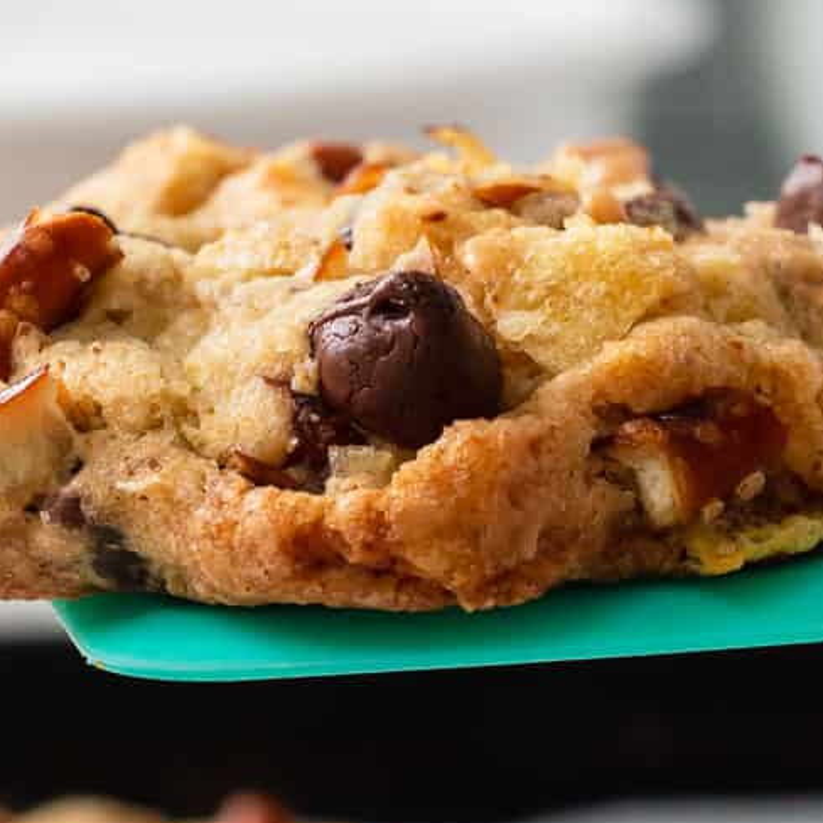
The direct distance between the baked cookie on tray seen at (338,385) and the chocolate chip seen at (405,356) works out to 0.5 centimeters.
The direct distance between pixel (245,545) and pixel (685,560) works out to 2.8 centimeters.
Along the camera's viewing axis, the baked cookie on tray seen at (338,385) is 34.0 centimeters out.
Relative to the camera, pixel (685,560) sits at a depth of 34.8 centimeters.
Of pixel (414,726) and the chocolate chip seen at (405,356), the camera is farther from pixel (414,726).
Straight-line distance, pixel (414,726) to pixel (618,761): 1.8 centimeters.
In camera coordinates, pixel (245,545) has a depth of 33.9 centimeters.
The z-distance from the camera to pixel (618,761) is 49.3 centimeters.
